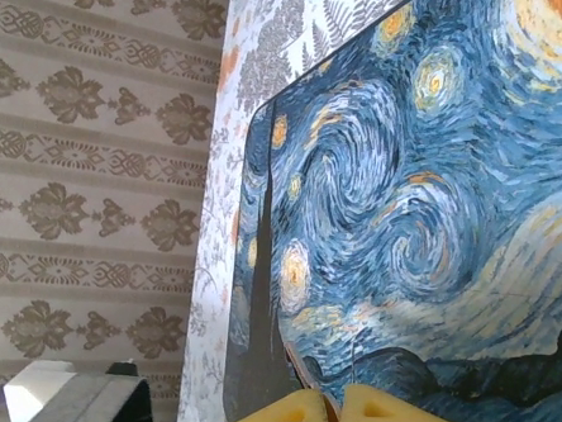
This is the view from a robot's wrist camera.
Roughly how far is the point at (x=3, y=175) from the point at (x=143, y=374) in the actual scene? 296 mm.
Roughly how far is the point at (x=56, y=228) from the point at (x=29, y=22) in the actual scene? 243 mm.
Roughly how far is the point at (x=256, y=188) from the point at (x=255, y=28) in the actual scene? 340 mm.
I wonder if the point at (x=256, y=188) is further away from the camera than the point at (x=29, y=22). (Y/N) N.
Tell me the distance from the camera to the point at (x=70, y=245). 623 mm.
What depth does the camera see the point at (x=56, y=228) at? 617 mm.
Report the depth value at the point at (x=143, y=374). 655 mm.
